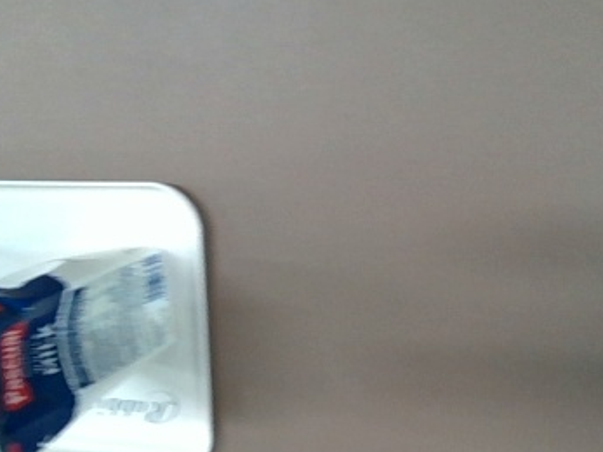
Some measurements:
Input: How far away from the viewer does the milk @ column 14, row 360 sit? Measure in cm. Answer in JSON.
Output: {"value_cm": 32.9}
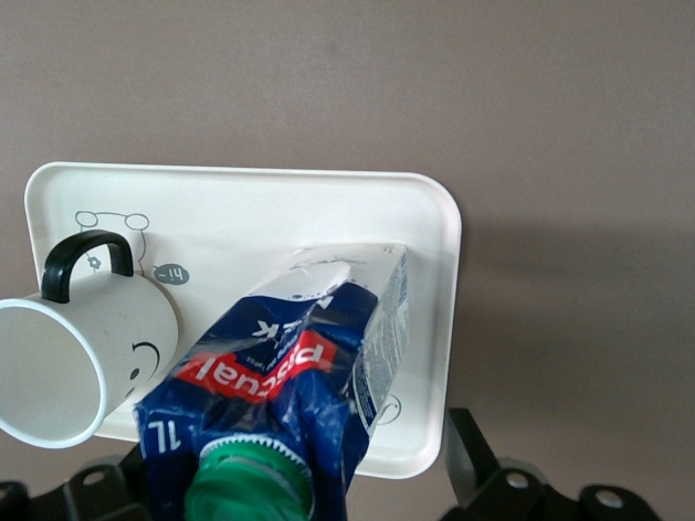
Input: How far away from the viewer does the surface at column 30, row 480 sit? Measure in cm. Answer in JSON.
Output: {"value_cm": 39.2}
